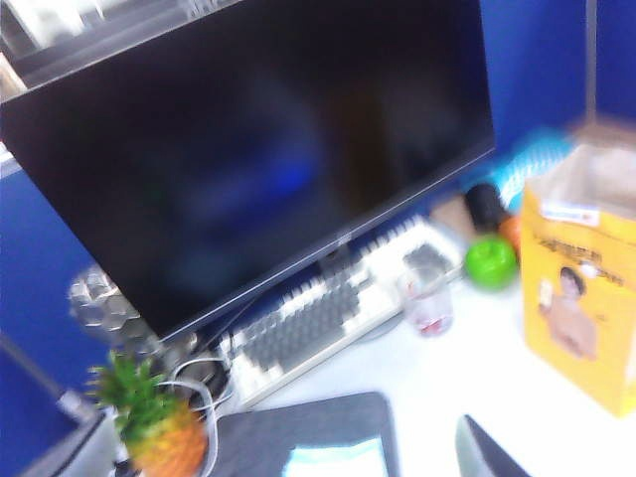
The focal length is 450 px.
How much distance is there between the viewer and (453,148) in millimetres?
730

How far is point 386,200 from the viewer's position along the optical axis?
0.715 m

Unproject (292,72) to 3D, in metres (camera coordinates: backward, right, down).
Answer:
(-0.559, -0.042, -0.208)

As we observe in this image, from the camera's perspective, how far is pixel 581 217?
0.434 metres

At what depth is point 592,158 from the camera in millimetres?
507

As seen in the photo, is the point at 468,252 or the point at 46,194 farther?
the point at 468,252

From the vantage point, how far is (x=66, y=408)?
2.523 feet

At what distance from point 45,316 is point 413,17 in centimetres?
69.6

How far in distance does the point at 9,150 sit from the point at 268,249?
0.327 meters

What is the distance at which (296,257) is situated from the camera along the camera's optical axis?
68.6cm

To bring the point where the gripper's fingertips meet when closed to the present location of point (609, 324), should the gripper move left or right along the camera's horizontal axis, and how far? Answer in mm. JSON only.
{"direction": "right", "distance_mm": 302}

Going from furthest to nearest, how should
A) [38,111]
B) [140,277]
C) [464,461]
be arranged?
[140,277] > [38,111] > [464,461]

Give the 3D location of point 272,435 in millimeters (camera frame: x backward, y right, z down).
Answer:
(-638, -76, 276)

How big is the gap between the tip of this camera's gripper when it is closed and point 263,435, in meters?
0.602

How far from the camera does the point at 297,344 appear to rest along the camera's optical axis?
745mm

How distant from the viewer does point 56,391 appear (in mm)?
757

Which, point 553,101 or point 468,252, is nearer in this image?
point 468,252

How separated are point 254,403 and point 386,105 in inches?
19.58

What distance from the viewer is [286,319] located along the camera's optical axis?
788 mm

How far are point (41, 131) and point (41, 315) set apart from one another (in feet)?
1.161

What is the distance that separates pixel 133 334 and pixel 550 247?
0.557m

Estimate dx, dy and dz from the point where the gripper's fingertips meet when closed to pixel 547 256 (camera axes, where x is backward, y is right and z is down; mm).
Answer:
(-414, 257, -19)

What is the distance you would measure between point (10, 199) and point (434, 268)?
646 millimetres

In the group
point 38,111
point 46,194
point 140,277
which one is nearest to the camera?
point 38,111

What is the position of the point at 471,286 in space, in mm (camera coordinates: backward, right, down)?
(-777, 249, 81)

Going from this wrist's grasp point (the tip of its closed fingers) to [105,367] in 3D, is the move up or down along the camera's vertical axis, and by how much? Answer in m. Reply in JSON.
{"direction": "down", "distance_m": 0.123}

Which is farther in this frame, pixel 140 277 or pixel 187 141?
pixel 140 277
